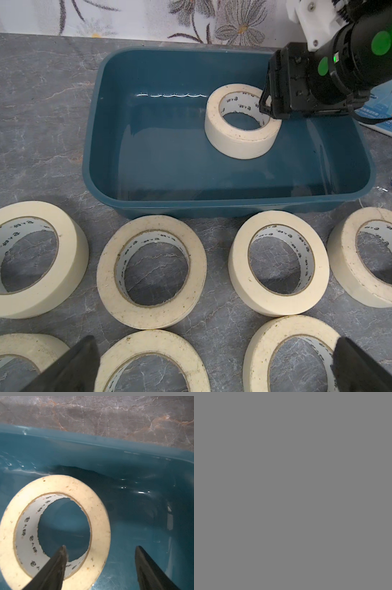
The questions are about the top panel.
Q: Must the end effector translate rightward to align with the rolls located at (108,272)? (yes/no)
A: No
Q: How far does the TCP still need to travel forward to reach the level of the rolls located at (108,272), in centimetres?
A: Approximately 13.7 cm.
